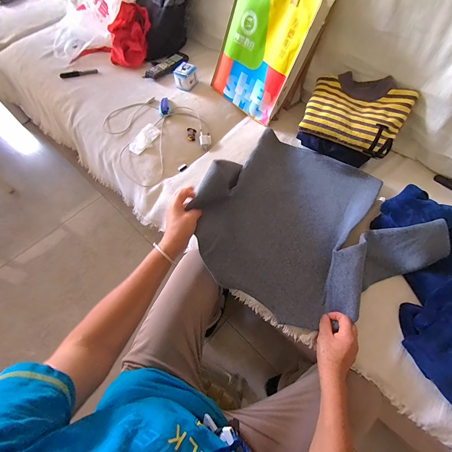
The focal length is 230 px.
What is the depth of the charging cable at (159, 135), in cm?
72.0
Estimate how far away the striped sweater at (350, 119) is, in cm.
61.4
